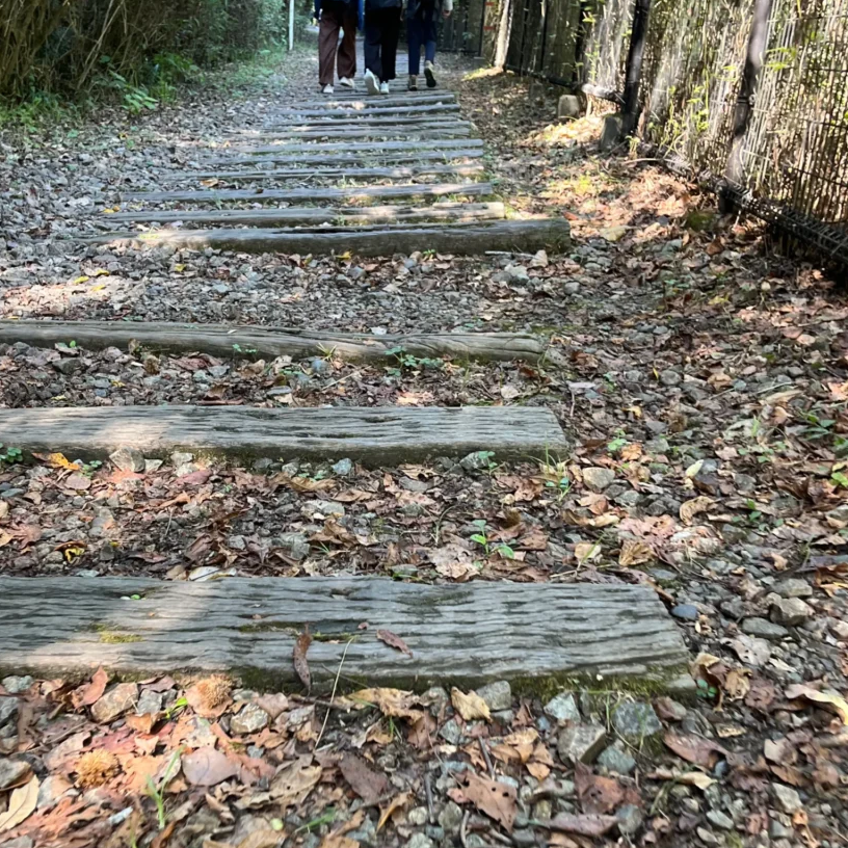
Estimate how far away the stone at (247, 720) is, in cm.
168.3
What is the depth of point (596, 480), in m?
2.582
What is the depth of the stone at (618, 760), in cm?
160.1
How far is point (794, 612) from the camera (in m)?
1.976
